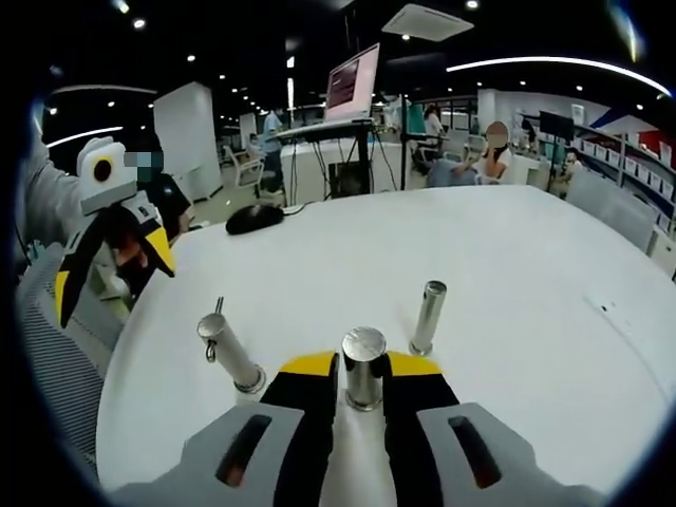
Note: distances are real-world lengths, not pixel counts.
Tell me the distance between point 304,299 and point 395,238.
16.3 cm.
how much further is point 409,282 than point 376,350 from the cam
13.4 cm.
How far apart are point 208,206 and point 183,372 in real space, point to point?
402.0 cm.
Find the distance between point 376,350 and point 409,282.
14.4 cm.
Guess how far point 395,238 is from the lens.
31.5 cm.
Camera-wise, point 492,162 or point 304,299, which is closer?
Point 304,299.
